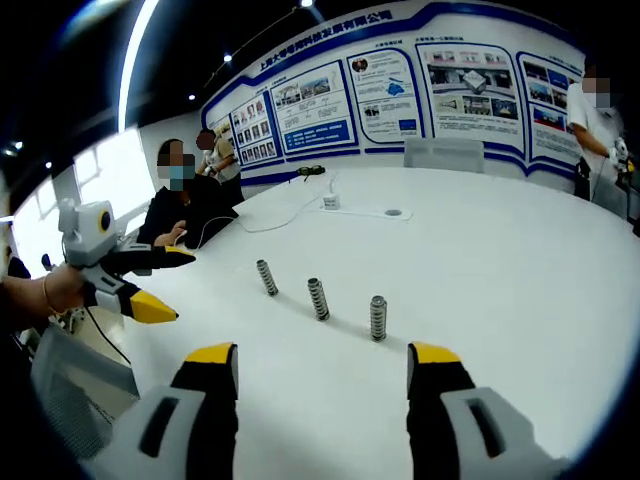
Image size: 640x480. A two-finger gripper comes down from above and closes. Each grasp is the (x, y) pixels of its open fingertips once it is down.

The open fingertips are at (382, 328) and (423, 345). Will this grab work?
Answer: No

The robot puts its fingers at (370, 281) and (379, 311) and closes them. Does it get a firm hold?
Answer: No

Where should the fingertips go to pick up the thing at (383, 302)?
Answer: [[362, 326], [394, 318]]

